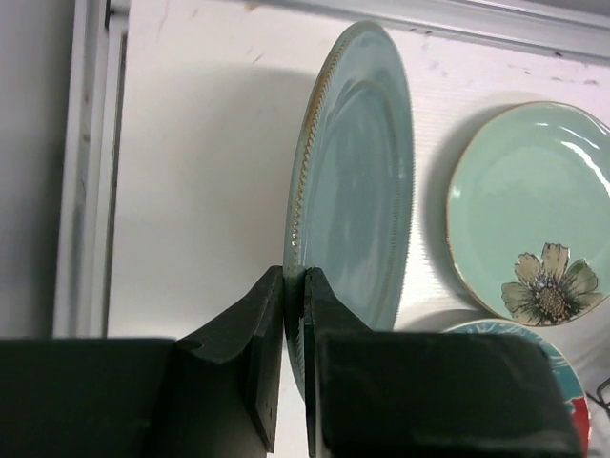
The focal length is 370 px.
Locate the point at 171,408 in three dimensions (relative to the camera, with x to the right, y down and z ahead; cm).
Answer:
(-1.4, 1.8, 3.8)

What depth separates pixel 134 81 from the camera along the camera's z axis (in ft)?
0.939

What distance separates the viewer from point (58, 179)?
13.69 inches

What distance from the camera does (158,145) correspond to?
289 millimetres

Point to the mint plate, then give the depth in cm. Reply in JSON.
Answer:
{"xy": [534, 210], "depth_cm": 33.5}

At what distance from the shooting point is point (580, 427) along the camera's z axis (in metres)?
0.330

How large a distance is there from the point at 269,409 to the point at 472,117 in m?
0.318

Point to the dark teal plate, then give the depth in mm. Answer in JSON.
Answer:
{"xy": [357, 191], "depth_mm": 210}

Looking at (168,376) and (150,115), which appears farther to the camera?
(150,115)

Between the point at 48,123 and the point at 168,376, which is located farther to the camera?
the point at 48,123

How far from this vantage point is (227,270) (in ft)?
0.980

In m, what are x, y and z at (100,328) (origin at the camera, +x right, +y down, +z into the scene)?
(-0.164, 0.075, 0.292)

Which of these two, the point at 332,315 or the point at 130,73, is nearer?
the point at 332,315

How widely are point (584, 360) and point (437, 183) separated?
22.6 centimetres

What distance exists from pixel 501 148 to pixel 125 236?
0.324m

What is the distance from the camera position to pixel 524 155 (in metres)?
0.331

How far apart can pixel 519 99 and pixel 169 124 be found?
0.308 metres

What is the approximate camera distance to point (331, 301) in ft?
0.344

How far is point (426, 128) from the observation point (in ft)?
1.060
